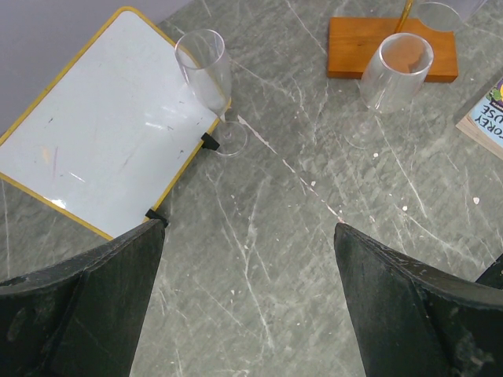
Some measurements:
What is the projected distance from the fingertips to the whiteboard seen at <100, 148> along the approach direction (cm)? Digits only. 24.0
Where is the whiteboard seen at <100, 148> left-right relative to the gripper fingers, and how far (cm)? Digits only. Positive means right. -21.7
